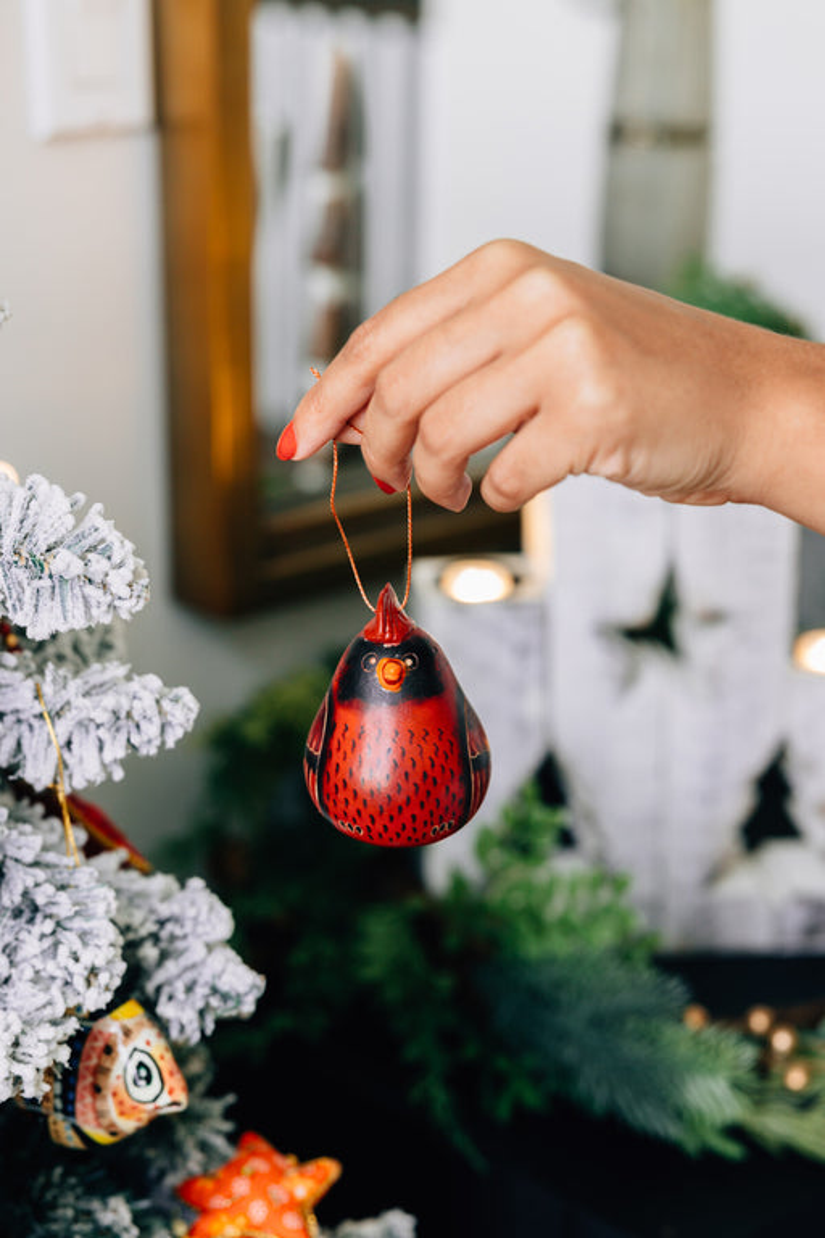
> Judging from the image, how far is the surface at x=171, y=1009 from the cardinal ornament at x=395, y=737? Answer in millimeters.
Just about 112 millimeters.
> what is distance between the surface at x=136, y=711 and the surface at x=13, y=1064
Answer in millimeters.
I get 109 millimeters.
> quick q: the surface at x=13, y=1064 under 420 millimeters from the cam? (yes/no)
No
